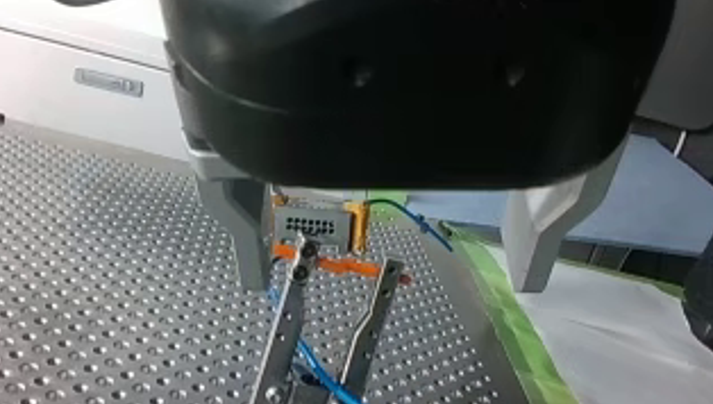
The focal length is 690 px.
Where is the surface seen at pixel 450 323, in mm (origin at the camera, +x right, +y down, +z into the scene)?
(79, 102, 577)

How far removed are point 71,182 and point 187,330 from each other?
27.7 centimetres

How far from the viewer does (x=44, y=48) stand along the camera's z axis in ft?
3.92

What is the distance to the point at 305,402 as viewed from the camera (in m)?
0.20

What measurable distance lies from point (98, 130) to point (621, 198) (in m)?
0.89

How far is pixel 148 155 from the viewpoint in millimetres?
802

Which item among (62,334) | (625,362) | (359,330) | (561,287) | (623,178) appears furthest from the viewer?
(623,178)

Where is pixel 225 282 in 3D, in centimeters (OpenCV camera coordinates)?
(-10.2, 6.3, 53.3)

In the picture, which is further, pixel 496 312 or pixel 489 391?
pixel 496 312

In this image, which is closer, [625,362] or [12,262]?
[12,262]

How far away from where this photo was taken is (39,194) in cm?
60.1

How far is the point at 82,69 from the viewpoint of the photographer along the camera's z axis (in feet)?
3.97

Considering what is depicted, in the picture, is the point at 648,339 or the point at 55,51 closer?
the point at 648,339

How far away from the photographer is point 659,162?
1266 mm

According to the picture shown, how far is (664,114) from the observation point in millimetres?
1310

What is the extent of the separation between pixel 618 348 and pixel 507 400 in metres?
0.22

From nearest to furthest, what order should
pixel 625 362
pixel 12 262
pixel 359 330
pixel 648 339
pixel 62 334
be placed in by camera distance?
1. pixel 359 330
2. pixel 62 334
3. pixel 12 262
4. pixel 625 362
5. pixel 648 339

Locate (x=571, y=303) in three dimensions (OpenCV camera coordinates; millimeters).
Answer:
(226, 107, 727)

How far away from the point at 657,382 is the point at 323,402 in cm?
49.8

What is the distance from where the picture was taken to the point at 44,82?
1.21m

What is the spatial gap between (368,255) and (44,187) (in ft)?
1.01

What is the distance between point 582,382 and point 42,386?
0.40m

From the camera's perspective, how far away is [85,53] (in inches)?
47.40
